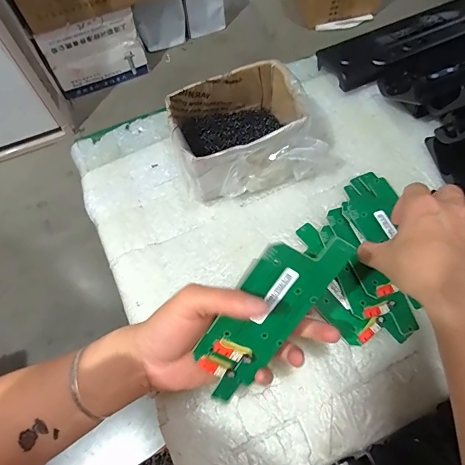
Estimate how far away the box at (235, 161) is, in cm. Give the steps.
Edges: (176, 152), (306, 107)
True size ≈ 13.8 cm
Apparent size = √((306 - 176)² + (152 - 107)²) = 138 px
Focal length ≈ 380 px
Depth = focal length × true size / apparent size = 380 × 13.8 / 138 = 38.0 cm
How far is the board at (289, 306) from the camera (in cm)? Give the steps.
Edges: (336, 236), (212, 397)
True size ≈ 14.7 cm
Apparent size = √((336 - 212)² + (397 - 236)²) = 203 px
Depth = focal length × true size / apparent size = 380 × 14.7 / 203 = 27.5 cm
